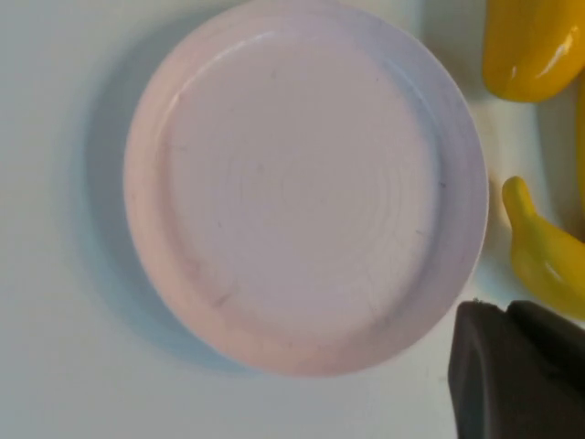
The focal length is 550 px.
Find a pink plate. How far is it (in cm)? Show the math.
Pixel: (305, 180)
Opposite edges: (124, 187), (486, 187)
Apparent span = 486 - 124 = 362 px
Real span ≈ 20.2 cm
Depth = focal length · real span / apparent span = 550 · 20.2 / 362 = 30.7 cm
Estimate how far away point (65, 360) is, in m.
0.26
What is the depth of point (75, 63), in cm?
28.5
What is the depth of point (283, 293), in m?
0.29
